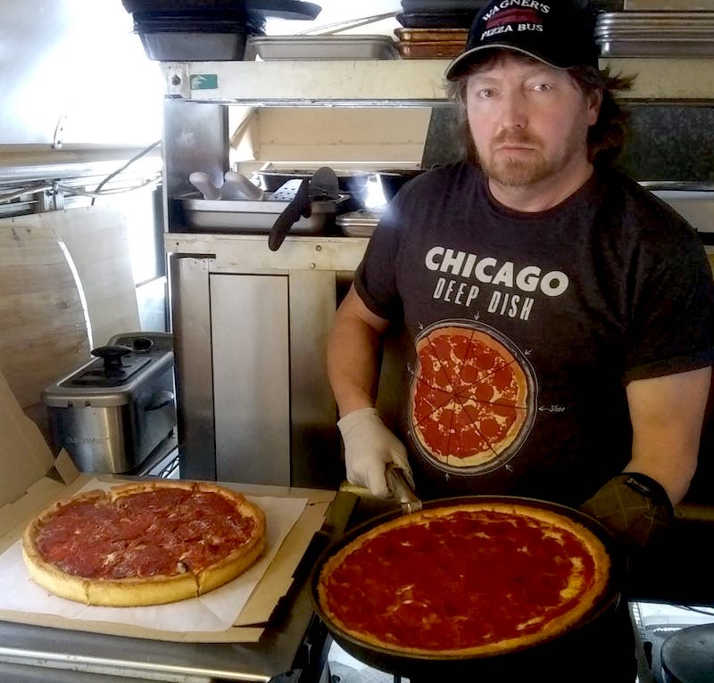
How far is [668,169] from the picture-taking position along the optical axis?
2250 millimetres

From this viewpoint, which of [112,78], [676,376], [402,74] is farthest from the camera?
[112,78]

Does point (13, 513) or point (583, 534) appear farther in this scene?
point (13, 513)

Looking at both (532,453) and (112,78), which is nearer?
(532,453)

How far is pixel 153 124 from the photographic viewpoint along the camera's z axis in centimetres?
304

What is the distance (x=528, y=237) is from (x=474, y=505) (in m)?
0.53

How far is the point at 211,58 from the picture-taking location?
178cm

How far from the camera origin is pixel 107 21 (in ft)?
8.16

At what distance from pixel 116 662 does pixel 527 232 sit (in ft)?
3.37

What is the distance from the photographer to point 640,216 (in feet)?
4.63

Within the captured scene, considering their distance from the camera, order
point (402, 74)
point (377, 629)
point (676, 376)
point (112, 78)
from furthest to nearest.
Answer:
point (112, 78), point (402, 74), point (676, 376), point (377, 629)

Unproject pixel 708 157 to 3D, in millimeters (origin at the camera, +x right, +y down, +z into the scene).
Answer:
(1025, -538, 2229)

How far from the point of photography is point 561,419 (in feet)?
4.78

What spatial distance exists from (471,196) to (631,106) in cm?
69

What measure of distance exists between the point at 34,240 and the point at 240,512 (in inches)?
49.7

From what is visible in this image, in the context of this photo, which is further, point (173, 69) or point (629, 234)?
point (173, 69)

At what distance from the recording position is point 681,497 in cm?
136

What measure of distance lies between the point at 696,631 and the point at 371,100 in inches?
57.4

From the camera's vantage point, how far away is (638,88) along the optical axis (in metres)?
1.61

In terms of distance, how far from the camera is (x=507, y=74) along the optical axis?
146 centimetres

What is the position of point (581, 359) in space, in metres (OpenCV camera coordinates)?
(0.42, 0.03, 1.43)

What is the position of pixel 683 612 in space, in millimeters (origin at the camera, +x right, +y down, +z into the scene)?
(885, 735, 2072)

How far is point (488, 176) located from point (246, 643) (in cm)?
102
